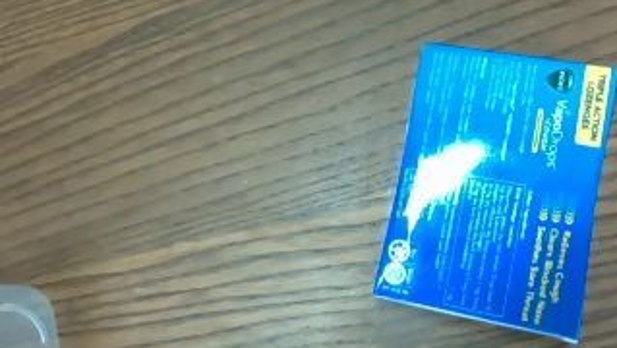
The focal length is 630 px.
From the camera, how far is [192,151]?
31.4 cm

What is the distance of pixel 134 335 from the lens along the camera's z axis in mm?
301

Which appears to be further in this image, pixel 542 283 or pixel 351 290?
pixel 351 290

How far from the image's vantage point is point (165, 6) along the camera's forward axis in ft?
1.087

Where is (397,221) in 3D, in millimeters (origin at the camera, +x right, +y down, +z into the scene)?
(38, 20, 265)

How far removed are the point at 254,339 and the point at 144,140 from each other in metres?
0.114

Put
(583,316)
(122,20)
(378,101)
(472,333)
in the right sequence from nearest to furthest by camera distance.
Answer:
(583,316)
(472,333)
(378,101)
(122,20)

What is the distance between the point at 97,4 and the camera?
33.8 centimetres

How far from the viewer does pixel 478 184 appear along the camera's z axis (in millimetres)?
262

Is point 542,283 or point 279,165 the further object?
point 279,165

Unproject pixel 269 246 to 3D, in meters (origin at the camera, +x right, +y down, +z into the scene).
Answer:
(-0.018, 0.035, 0.299)

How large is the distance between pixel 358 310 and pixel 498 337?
0.062 m

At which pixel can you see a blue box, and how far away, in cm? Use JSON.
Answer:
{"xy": [503, 194], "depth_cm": 25.9}

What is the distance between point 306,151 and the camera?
1.000ft

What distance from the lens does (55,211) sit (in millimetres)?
320

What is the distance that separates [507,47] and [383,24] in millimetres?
60

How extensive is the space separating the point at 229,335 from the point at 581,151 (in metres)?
0.175

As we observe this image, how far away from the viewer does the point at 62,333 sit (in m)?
0.308
